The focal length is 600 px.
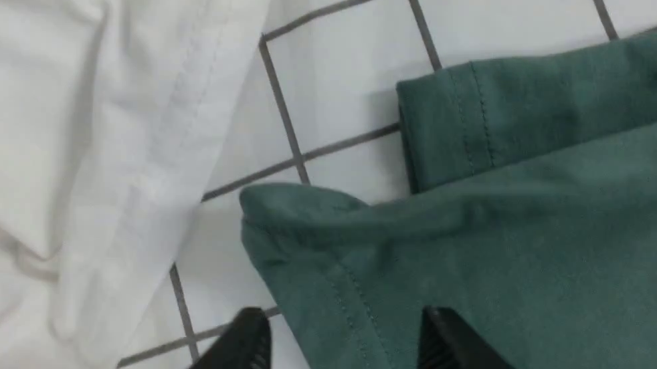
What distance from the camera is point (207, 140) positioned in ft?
0.557

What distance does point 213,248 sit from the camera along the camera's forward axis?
0.606 ft

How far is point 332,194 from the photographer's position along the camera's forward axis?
17.9cm

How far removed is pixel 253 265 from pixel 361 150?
47mm

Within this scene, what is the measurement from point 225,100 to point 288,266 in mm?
51

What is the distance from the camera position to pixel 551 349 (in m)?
0.164

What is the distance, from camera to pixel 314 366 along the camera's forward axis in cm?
16.9

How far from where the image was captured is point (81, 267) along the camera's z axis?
0.573 ft

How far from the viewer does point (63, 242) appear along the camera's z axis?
0.567 ft

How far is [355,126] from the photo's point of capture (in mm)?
182

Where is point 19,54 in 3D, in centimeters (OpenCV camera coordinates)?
(-7.8, -3.3, 15.4)

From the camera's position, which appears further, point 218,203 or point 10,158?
point 218,203

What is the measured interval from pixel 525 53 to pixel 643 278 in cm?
7.1

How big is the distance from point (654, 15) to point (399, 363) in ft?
0.397

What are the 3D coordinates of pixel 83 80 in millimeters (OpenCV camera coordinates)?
(-65, -28, 163)

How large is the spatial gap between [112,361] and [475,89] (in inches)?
5.22

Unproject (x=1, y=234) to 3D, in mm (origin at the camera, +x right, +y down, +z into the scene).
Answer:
(-91, 14, 170)

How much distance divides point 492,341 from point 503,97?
0.226ft

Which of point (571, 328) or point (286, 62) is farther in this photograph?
point (286, 62)

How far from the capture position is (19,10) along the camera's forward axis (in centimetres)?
15.0
